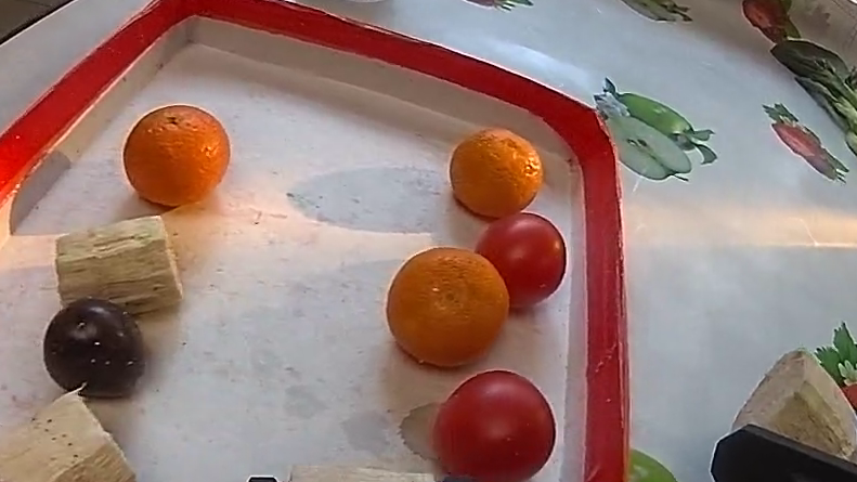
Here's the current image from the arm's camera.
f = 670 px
In a horizontally flipped copy of this photo, which side of the orange at 446,301 would the dark round fruit at 92,350 be on: right or left?
right

Suppose the image were accidentally flipped horizontally. Would the orange at 446,301 then show up to the right or left of the dark round fruit at 92,350?
left

